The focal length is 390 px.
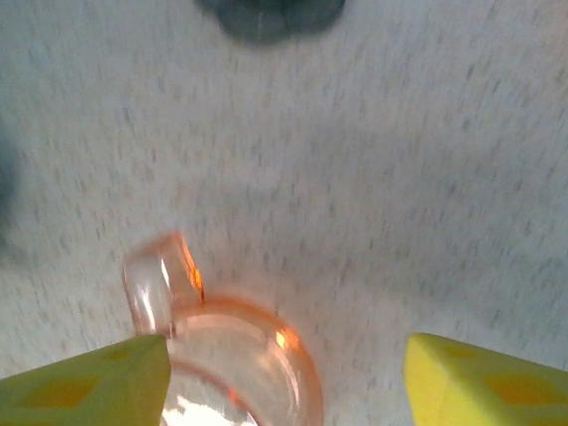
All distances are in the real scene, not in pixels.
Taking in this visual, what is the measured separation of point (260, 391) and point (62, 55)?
0.222 m

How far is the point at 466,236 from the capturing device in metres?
0.201

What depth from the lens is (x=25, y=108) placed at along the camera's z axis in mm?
224

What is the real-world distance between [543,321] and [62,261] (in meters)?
0.253

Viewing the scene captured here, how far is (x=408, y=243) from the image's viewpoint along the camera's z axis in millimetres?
202

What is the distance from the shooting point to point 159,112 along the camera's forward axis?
0.720 ft

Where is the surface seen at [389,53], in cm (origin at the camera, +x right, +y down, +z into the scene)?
(5.9, -9.0, 21.8)

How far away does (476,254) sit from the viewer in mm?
200

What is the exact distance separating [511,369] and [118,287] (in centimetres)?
18.8

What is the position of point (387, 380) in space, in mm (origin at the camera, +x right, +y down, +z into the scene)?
(51, 84, 193)

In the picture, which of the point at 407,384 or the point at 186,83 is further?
the point at 186,83

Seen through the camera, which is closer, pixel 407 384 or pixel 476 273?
pixel 407 384

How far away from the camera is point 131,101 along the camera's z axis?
8.71 inches

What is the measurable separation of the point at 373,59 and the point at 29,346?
9.62 inches

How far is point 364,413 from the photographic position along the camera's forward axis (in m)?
0.192

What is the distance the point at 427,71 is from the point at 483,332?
0.141 metres

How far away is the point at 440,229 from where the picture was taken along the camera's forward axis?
20.3cm

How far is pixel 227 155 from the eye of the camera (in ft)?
0.702

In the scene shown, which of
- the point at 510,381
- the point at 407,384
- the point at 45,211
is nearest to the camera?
the point at 510,381

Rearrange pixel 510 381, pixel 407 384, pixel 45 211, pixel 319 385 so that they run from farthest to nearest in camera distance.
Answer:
pixel 45 211
pixel 319 385
pixel 407 384
pixel 510 381

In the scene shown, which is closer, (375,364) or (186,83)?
(375,364)

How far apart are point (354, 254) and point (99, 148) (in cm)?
15.4

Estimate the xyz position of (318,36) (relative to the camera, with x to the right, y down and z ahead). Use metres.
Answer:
(0.020, -0.102, 0.221)
